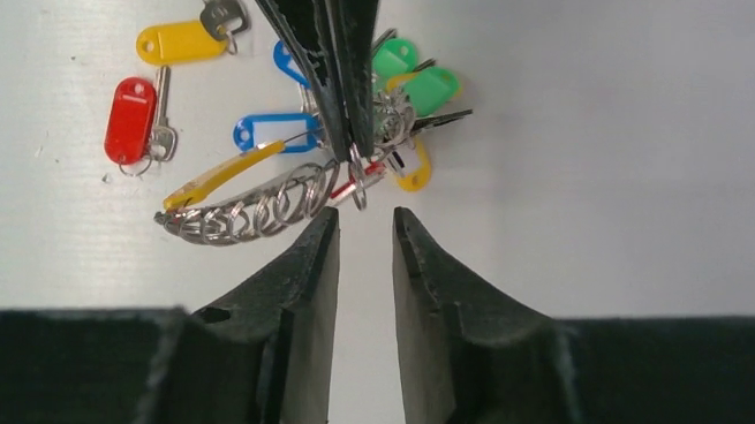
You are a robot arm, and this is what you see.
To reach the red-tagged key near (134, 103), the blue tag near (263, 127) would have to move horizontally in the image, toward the left.
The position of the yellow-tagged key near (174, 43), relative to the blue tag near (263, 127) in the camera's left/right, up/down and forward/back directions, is 4.7 cm to the left, 4.6 cm up and 0.9 cm back.
